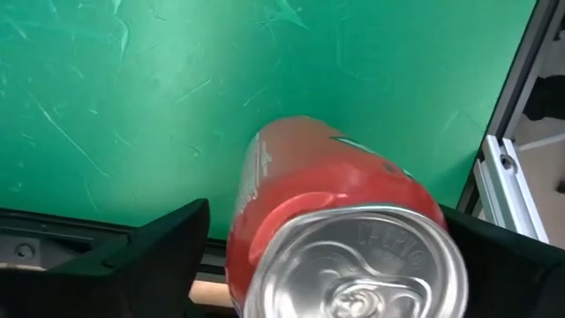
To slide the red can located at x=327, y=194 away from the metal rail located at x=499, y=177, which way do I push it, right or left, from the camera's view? left
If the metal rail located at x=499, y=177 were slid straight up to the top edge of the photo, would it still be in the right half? yes
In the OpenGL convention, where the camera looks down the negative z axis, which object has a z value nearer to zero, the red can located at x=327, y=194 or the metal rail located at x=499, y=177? the red can
